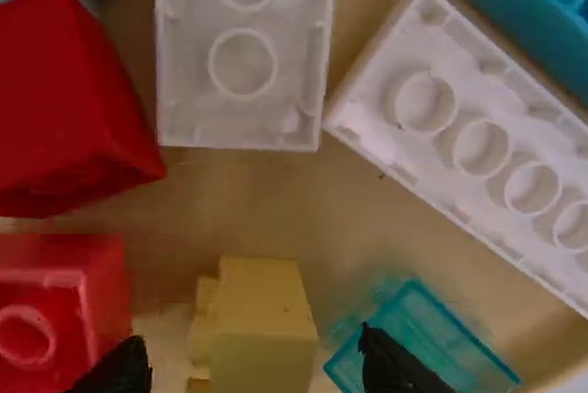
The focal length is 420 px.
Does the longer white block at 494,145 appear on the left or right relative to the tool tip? My answer: right.
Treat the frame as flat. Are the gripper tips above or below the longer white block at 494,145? In the frame, the gripper tips are below the longer white block at 494,145.
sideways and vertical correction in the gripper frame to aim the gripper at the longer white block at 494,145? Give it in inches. Go 1.9 in right and 1.8 in up.
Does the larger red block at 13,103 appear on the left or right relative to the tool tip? My answer: left.
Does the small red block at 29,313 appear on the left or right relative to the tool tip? My answer: left.
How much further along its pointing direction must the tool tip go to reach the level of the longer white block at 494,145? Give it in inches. Approx. 0.5 in.
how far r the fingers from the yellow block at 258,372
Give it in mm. 20 mm, roughly.
